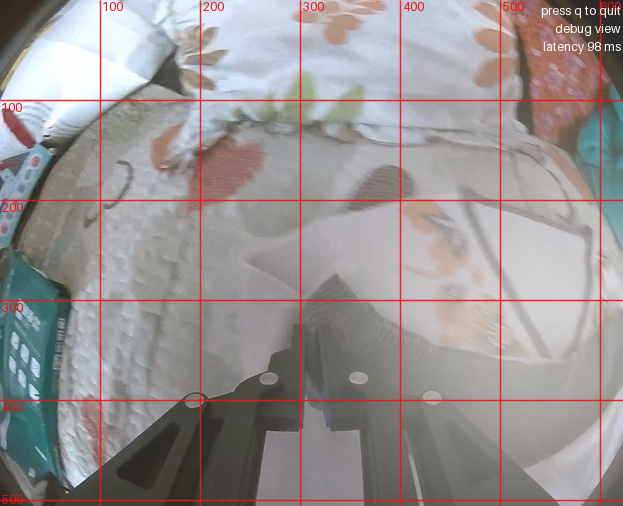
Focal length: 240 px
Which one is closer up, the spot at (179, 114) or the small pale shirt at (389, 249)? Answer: I'd say the small pale shirt at (389, 249).
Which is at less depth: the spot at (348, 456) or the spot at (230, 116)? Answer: The spot at (348, 456) is in front.
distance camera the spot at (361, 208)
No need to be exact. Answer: Approximately 18 cm.
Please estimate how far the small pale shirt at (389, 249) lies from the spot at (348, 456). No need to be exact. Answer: About 15 cm.
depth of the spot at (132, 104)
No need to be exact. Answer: The camera is 29 cm from the spot at (132, 104).
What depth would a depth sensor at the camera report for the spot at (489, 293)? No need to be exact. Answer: 13 cm or so.
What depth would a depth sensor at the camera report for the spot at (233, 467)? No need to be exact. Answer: Somewhere near 4 cm.
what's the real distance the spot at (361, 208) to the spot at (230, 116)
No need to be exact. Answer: Best guess: 17 cm.
